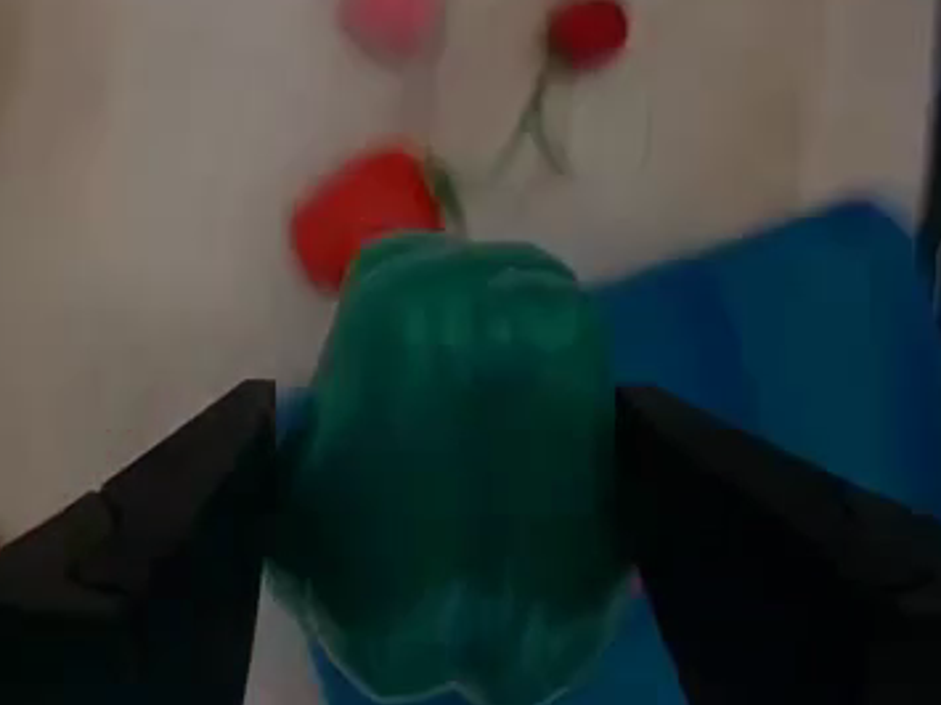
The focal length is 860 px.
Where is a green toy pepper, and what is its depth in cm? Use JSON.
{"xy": [446, 571], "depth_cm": 9.2}
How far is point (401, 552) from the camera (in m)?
0.09
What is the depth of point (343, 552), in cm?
9.3
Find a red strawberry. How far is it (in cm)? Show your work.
Location: (369, 202)
Edges: (298, 250), (427, 176)
Apparent size = √((427 - 298)² + (250 - 176)²) = 149 px
Real size ≈ 4.0 cm
Depth = focal length · real size / apparent size = 860 · 4.0 / 149 = 23.1 cm
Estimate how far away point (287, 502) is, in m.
0.10
